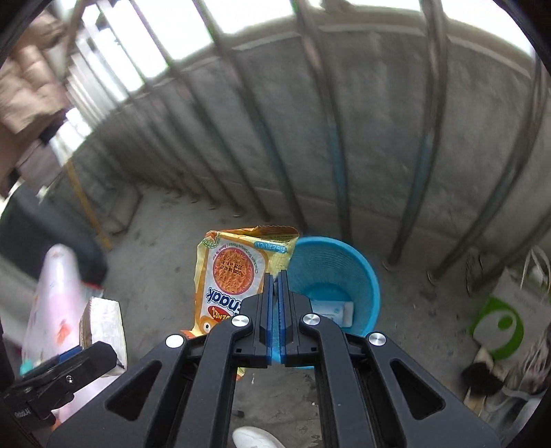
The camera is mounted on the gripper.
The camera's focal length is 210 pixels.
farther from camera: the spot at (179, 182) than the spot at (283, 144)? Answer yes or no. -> yes
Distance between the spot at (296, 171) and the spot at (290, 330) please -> About 61.6 cm.
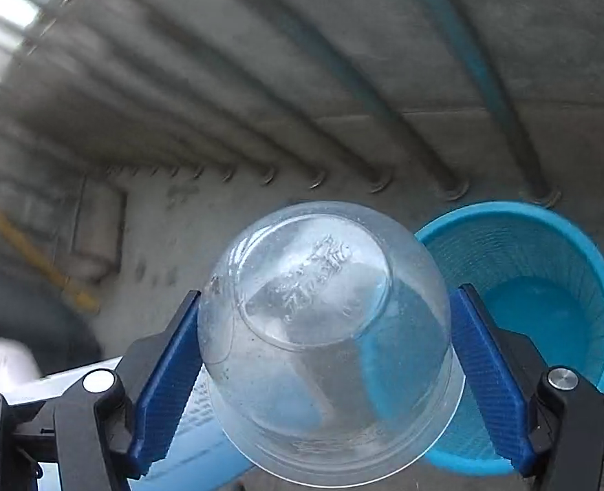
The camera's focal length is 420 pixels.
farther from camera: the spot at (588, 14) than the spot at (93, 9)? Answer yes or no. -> no
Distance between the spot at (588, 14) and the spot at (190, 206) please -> About 99.9 cm.
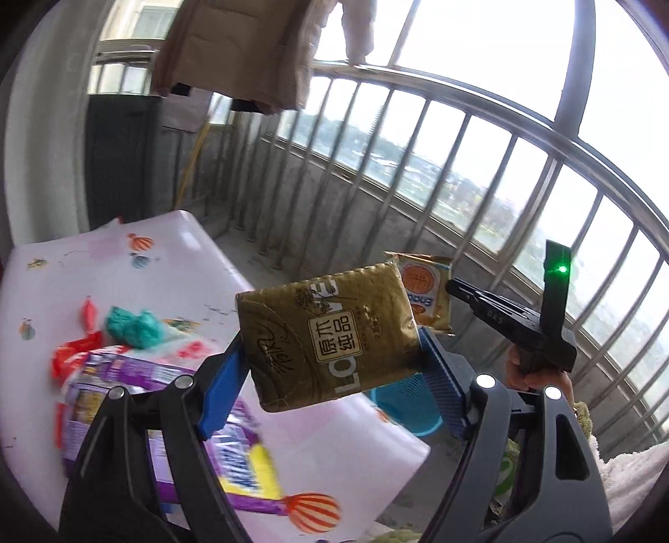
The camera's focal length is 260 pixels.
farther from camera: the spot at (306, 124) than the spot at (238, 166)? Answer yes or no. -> no
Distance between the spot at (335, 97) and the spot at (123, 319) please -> About 105.2 cm.
